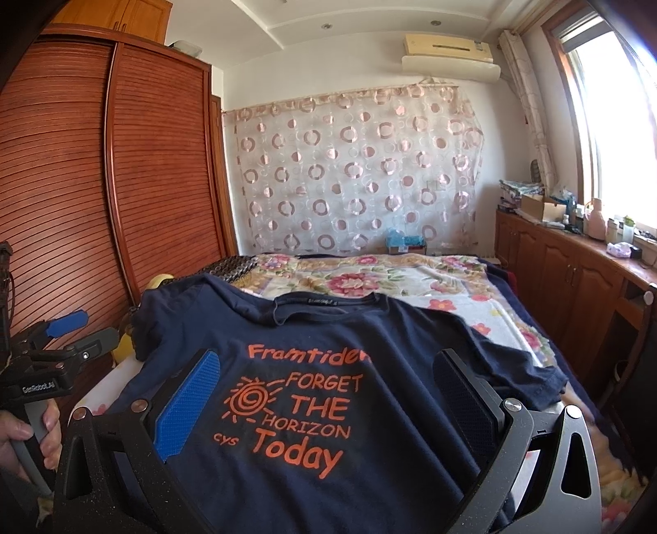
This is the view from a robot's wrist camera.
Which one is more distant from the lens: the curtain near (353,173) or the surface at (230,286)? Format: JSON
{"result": "curtain near (353,173)"}
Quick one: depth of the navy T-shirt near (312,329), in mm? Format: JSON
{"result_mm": 407}
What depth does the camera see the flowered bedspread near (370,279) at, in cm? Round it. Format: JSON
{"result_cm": 123}
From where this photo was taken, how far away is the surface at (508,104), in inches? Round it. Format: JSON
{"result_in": 54}
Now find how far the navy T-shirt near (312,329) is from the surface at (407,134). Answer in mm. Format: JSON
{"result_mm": 1952}
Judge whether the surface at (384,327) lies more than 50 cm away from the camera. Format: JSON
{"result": false}
